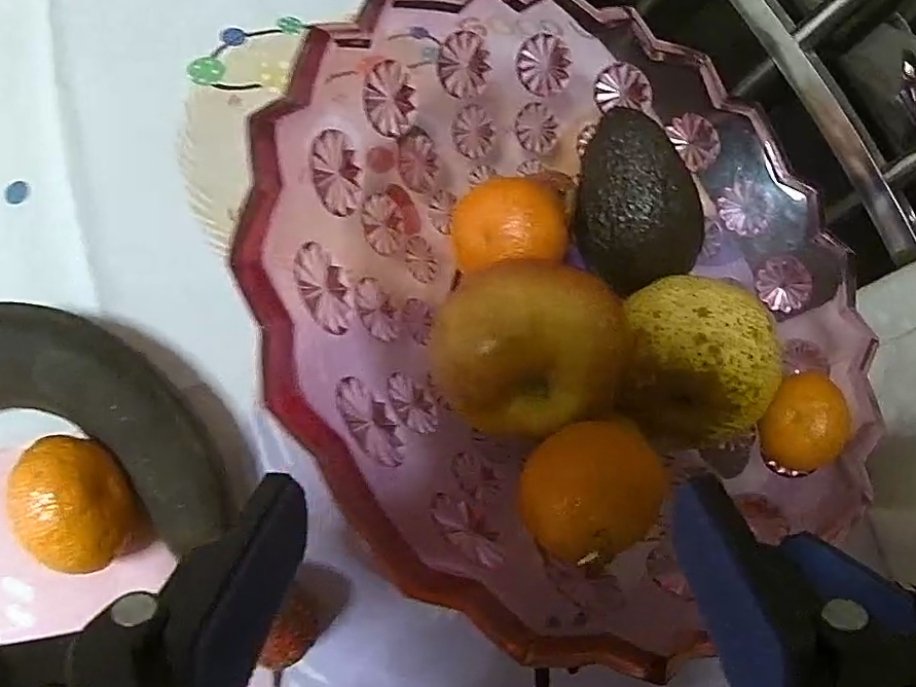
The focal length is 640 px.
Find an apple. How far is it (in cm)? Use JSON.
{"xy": [528, 347], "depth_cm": 18.4}
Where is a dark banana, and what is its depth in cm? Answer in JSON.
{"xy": [76, 377], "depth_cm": 15.9}
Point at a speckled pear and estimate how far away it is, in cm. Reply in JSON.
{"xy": [703, 362], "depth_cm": 21.2}
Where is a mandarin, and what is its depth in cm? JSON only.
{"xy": [71, 501], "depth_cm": 13.9}
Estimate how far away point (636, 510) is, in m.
0.176
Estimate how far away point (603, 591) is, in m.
0.180
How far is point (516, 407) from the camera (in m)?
0.195
